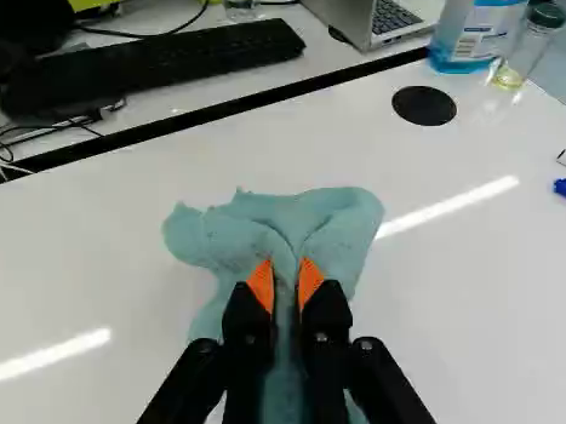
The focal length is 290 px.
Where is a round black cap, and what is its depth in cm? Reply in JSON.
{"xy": [424, 107], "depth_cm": 41.7}
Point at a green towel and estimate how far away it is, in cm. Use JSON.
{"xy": [222, 239], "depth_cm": 18.1}
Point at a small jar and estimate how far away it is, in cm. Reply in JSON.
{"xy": [531, 41], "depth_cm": 38.1}
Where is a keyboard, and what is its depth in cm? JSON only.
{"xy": [167, 64], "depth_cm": 42.5}
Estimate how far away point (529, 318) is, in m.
0.27
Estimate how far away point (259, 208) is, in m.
0.19
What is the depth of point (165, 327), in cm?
26.4
